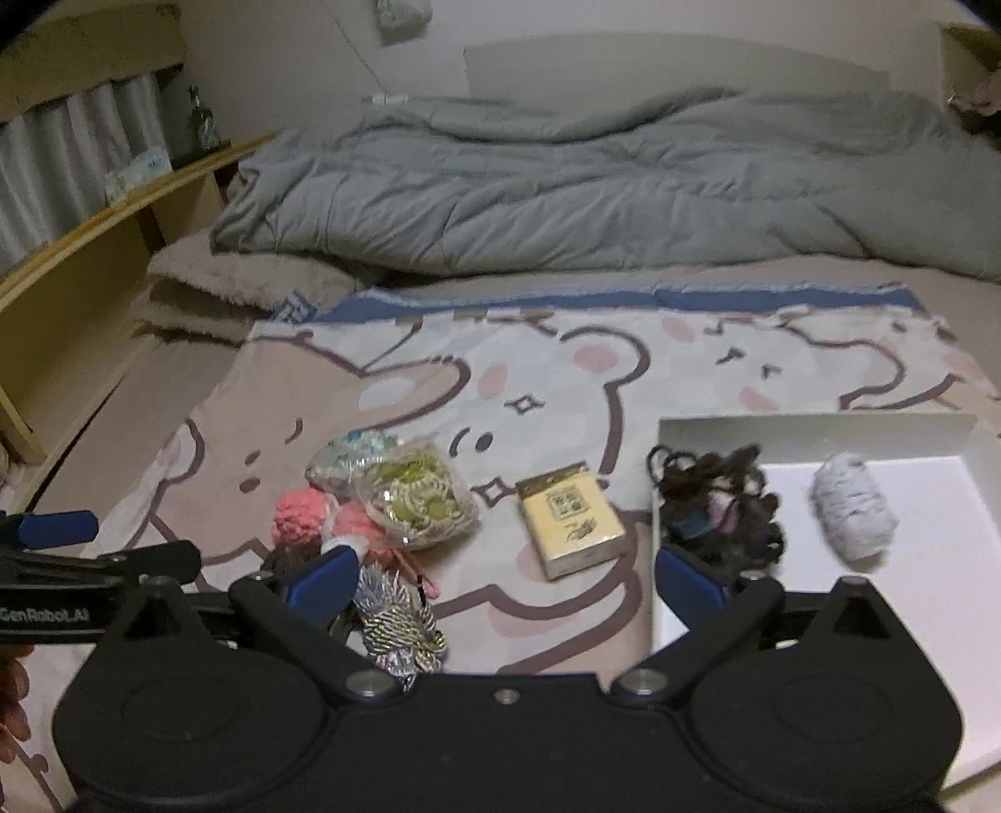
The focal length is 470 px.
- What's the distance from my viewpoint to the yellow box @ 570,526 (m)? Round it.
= 0.29
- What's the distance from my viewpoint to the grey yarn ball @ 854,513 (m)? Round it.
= 0.24
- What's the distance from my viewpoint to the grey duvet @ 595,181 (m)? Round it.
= 0.68
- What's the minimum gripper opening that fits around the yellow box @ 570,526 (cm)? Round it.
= 6
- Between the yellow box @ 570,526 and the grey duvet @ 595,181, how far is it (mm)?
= 618
